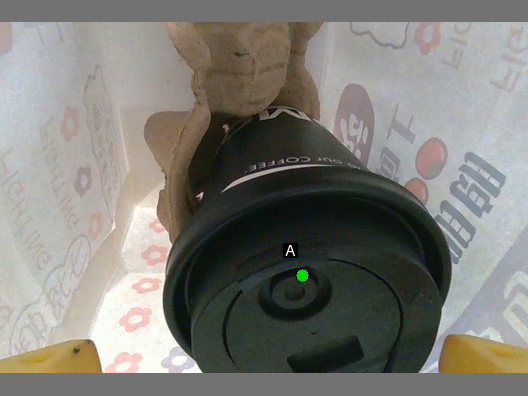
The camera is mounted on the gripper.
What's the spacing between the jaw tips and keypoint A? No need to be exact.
1 inch.

